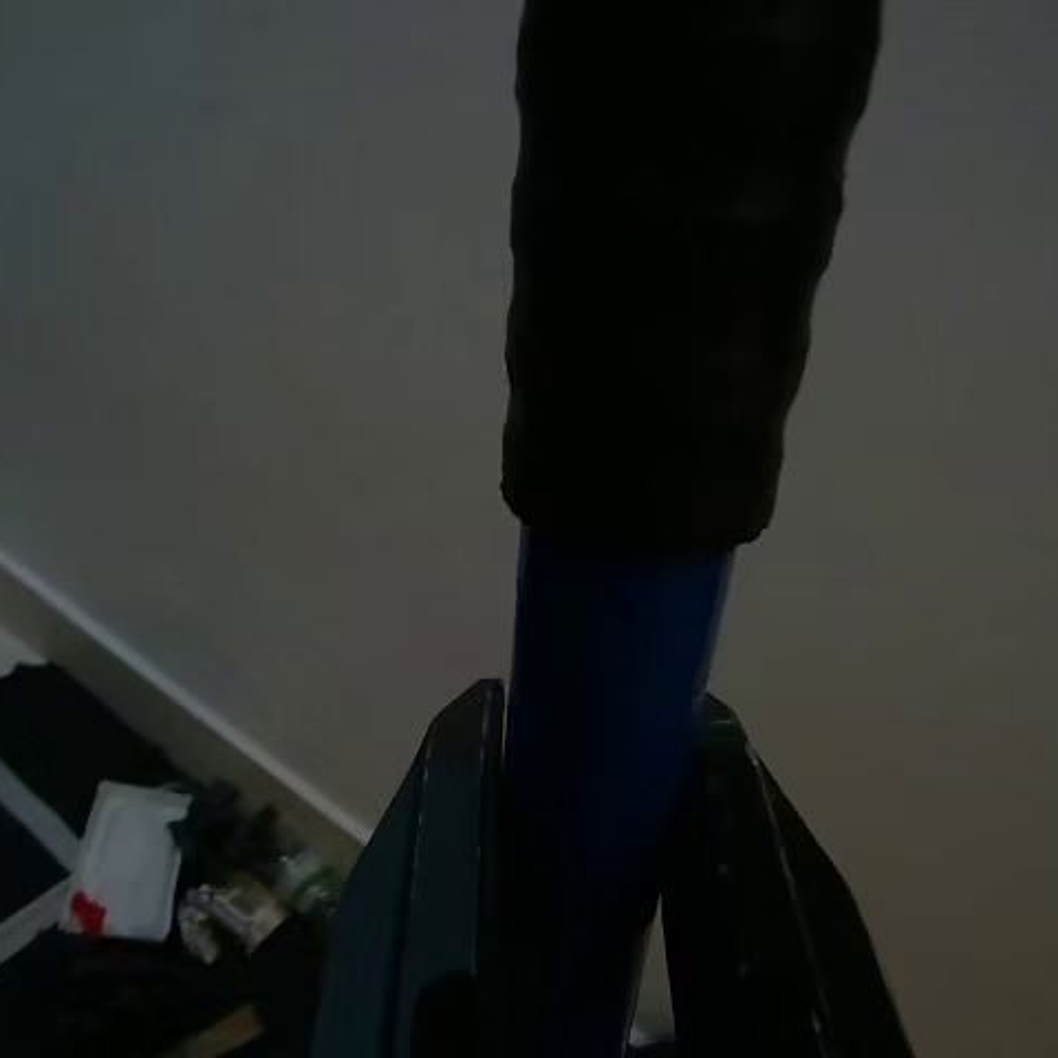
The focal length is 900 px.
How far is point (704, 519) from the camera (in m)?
0.063
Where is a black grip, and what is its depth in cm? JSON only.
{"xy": [616, 175], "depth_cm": 5.7}
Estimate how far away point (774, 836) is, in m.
0.075
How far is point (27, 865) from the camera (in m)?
0.893
